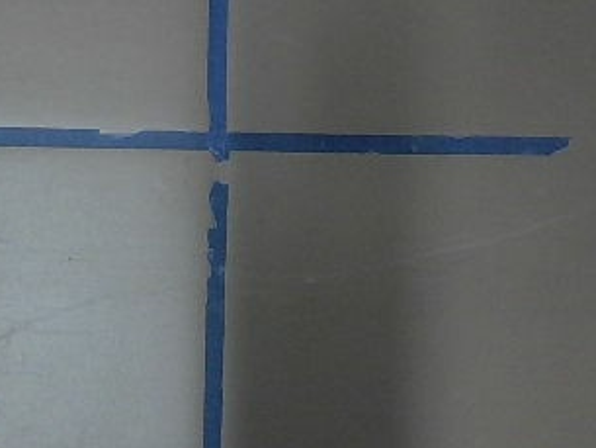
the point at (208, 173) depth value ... 47.7 centimeters.
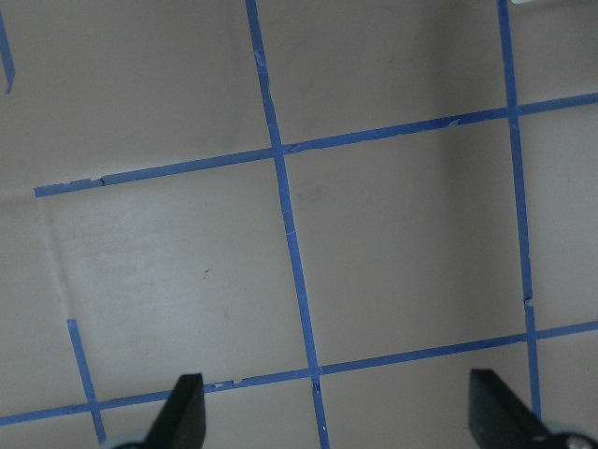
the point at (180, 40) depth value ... 41.8 centimeters.
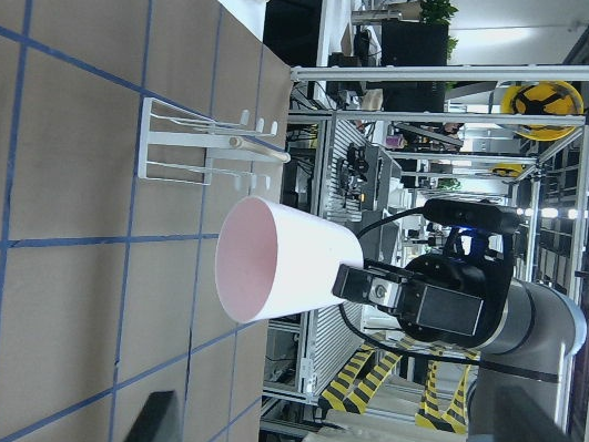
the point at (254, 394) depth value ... 144.8 centimeters.
